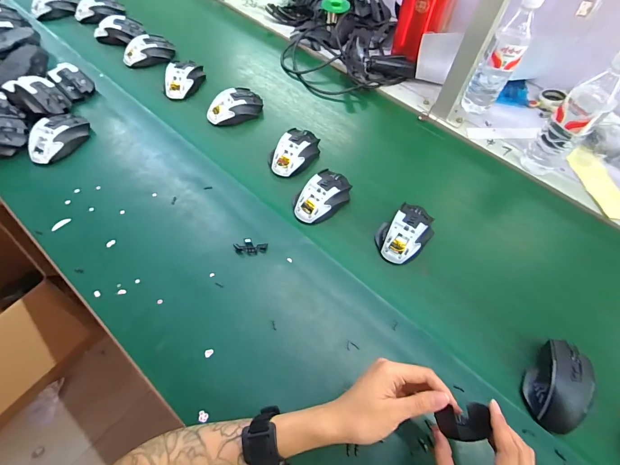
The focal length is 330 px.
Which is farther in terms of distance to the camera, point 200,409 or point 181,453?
point 200,409

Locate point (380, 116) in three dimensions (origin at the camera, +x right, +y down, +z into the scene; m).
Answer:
(0.159, -0.259, 0.746)

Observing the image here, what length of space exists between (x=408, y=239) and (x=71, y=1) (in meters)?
1.037

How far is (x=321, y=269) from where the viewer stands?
51.4 centimetres

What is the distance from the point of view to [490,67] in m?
0.668

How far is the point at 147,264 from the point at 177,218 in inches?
3.52

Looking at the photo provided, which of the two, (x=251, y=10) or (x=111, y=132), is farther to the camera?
(x=251, y=10)

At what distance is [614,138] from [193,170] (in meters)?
0.801

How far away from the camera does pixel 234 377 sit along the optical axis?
0.437m

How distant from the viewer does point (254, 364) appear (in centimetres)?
44.5

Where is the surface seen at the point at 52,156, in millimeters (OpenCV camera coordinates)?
(-457, -135, 591)

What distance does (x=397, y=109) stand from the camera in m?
0.742

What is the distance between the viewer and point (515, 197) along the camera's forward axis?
0.637 meters

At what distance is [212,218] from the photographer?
22.06 inches

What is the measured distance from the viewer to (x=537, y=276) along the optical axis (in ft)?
2.232

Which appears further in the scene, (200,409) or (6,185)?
(6,185)

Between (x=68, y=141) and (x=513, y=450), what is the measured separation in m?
0.782

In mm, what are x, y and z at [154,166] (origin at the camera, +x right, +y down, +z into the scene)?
(-287, -122, 614)

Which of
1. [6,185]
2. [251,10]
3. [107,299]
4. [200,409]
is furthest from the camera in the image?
[251,10]

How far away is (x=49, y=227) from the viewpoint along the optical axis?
537mm

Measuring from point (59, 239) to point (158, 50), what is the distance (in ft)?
1.636

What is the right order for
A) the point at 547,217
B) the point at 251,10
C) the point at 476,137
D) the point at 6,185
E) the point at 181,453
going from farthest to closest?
the point at 251,10, the point at 476,137, the point at 547,217, the point at 6,185, the point at 181,453

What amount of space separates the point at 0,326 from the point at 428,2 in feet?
3.993
